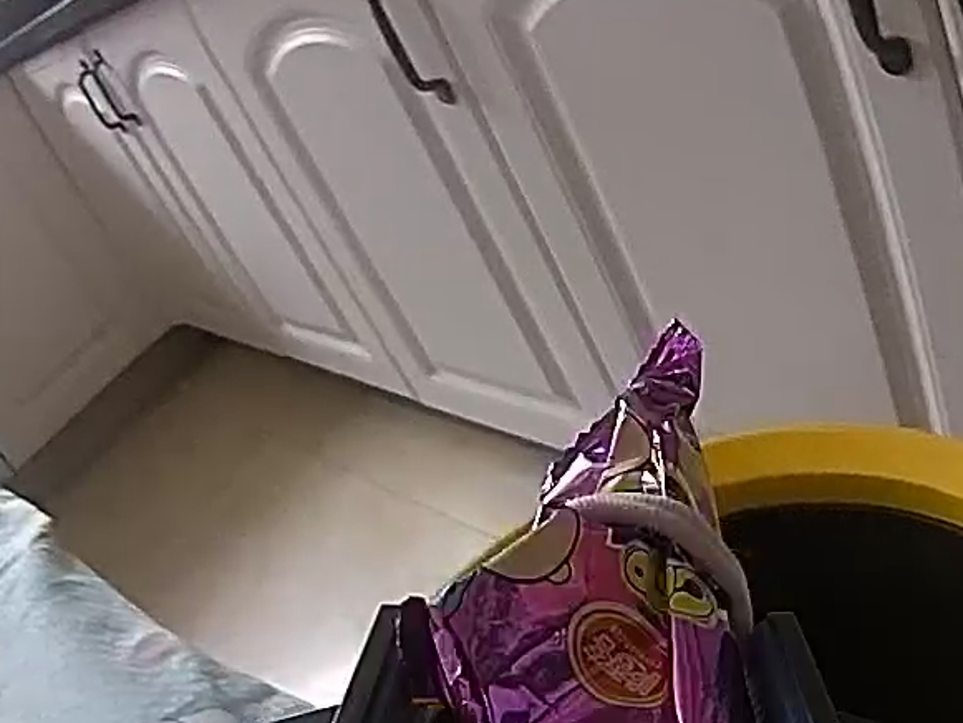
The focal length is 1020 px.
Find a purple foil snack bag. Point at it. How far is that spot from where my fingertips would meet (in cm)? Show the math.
Where the fingertips would meet: at (596, 671), depth ≈ 12.9 cm
Purple foil snack bag: at (590, 660), depth ≈ 11.2 cm
Forward = object depth - fingertip depth = 11.2 - 12.9 = -1.7 cm
Right of the fingertips ≈ -0.1 cm
Down from the fingertips ≈ -0.6 cm
Straight-line distance = √(forward² + right² + down²) = √((-1.7)² + (-0.1)² + (-0.6)²) = 1.8 cm
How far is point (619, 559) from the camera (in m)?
0.119
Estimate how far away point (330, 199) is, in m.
1.054
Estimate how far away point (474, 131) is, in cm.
79.1
